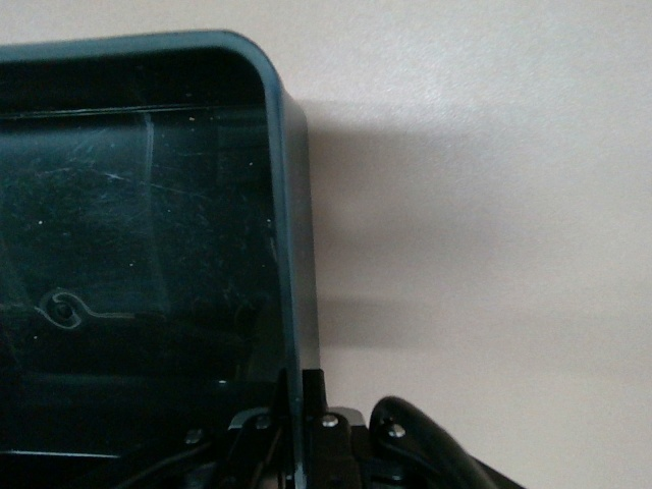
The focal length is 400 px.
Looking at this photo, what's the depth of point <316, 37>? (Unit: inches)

approximately 7.0 in

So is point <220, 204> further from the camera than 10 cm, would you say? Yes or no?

yes

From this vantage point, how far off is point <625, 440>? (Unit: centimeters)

approximately 22.1 cm

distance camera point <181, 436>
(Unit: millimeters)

approximately 108 mm

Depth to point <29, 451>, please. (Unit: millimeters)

approximately 252 mm

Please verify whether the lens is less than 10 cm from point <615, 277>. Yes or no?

no

